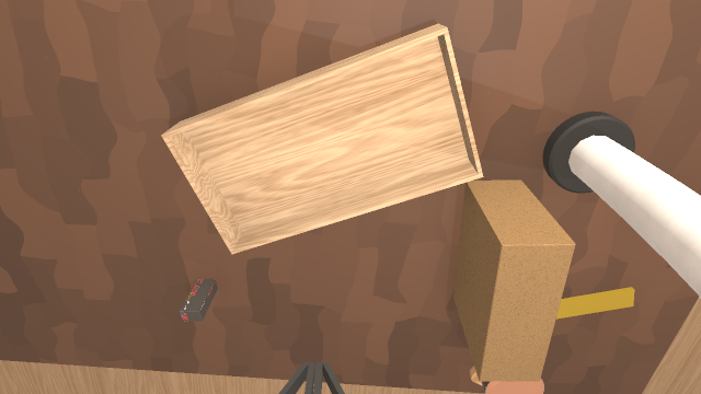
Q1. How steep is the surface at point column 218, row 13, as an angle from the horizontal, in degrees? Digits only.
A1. 0

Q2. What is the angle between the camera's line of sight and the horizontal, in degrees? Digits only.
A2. 63

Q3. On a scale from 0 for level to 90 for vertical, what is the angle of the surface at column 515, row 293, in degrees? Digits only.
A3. 0

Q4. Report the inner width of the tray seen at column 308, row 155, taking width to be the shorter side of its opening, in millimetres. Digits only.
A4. 145

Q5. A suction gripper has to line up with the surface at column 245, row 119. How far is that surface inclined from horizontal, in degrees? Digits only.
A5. 0

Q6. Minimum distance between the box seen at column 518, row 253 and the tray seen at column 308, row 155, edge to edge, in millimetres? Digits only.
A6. 22

